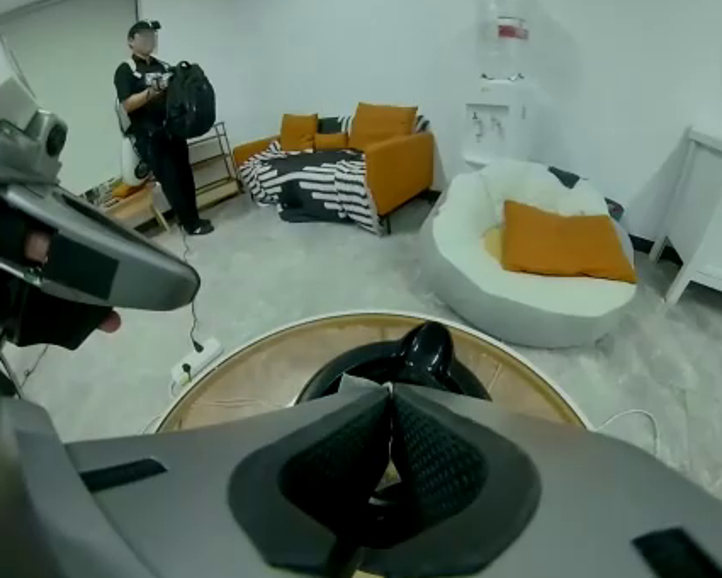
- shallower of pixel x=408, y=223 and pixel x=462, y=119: pixel x=462, y=119
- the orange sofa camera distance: 140.2 cm
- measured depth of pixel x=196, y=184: 236.8 cm
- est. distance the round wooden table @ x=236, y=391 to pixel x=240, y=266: 123.5 cm
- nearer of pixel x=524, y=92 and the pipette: not visible
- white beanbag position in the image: x=517, y=308
